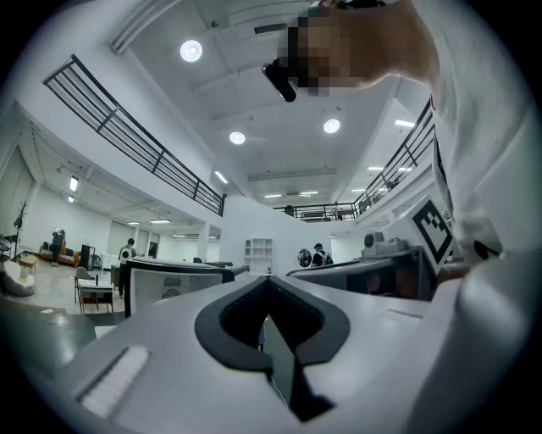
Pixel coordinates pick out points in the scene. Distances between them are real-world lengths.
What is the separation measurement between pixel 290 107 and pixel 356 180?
6140mm

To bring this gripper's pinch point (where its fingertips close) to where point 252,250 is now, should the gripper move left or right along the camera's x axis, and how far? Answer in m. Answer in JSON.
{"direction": "left", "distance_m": 0.524}

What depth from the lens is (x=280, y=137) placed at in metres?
4.996

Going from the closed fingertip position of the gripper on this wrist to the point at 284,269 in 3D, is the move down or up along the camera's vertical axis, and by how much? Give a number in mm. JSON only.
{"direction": "down", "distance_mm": 1729}

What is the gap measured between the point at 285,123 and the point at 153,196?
4980mm

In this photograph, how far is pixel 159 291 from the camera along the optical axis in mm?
480

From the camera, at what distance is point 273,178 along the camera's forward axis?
7622 mm

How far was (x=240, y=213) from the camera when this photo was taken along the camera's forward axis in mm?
5039

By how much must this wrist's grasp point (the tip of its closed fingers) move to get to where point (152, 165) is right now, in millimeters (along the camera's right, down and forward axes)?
(-2753, -1228, 2221)

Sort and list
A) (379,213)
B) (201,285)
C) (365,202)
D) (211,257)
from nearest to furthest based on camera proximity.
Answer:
(201,285), (379,213), (365,202), (211,257)

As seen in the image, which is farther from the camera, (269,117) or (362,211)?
(362,211)

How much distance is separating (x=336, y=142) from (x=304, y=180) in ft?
10.475

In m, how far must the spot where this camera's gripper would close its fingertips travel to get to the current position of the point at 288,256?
4.253

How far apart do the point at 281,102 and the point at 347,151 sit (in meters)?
3.806

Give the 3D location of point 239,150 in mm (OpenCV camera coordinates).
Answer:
(-1350, -3062, 5628)

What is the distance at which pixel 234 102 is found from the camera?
3536 millimetres

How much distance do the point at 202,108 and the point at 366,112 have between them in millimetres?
5925

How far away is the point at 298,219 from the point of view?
4479mm

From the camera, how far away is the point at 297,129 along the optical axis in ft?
14.957

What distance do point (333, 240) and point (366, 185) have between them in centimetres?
494.9

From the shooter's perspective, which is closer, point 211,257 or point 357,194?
point 211,257

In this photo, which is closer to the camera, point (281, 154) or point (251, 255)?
point (251, 255)

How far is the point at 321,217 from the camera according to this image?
6.504 metres

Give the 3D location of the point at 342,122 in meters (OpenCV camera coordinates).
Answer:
(2.878, -3.552, 3.862)

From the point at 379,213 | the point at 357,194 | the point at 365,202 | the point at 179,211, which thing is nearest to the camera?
the point at 179,211

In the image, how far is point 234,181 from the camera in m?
6.422

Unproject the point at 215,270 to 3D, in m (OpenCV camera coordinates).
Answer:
(-0.246, 0.265, 0.551)
